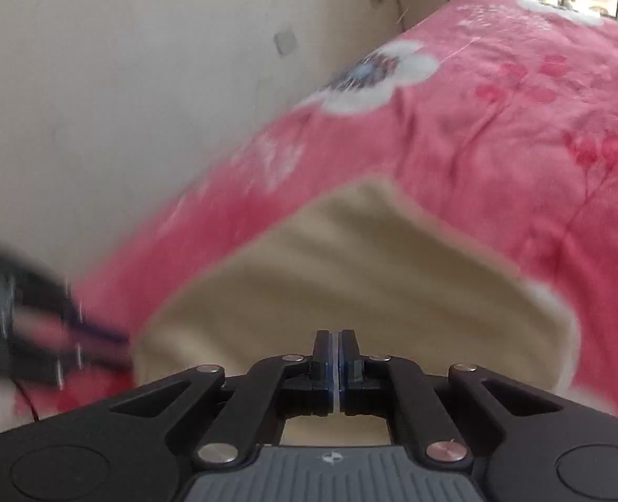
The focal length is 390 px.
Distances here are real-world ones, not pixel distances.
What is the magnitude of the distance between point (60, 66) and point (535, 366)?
1139mm

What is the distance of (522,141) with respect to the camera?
0.360 meters

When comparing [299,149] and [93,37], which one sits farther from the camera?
[93,37]

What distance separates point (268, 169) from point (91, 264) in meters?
0.961

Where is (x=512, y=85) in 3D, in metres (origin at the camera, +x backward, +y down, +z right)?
(-0.428, -0.219, 0.267)

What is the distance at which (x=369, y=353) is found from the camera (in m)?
0.226

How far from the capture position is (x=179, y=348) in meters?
0.271

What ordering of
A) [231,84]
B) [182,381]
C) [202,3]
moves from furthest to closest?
[231,84], [202,3], [182,381]

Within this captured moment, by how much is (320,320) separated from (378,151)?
0.231 meters

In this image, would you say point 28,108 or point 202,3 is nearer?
point 28,108

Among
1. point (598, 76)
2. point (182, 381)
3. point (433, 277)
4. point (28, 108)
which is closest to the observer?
point (182, 381)

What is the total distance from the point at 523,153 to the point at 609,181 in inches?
3.86

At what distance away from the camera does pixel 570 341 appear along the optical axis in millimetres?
192

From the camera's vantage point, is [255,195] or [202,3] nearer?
[255,195]

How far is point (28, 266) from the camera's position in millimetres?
259

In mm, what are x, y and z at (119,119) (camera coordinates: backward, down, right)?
(-984, -374, -553)

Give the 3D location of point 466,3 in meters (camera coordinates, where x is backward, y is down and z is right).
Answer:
(-0.641, -0.517, 0.321)

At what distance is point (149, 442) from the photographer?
56mm

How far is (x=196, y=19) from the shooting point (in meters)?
0.981

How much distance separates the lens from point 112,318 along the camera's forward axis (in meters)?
0.364

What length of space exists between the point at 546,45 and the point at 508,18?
13.3 cm

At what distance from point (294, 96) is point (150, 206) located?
2.135 ft

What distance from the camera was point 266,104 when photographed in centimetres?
130.2
